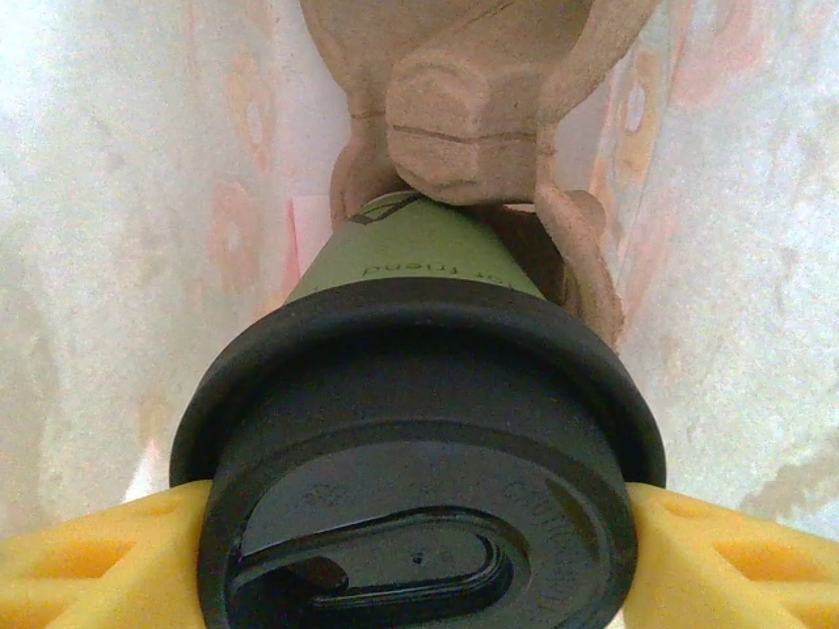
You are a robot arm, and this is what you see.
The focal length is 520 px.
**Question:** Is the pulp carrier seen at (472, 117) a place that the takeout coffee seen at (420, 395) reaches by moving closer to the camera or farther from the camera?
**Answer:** farther

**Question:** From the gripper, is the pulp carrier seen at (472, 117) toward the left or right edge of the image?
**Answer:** right

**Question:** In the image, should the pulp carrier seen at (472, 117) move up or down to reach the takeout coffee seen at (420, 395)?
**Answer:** down

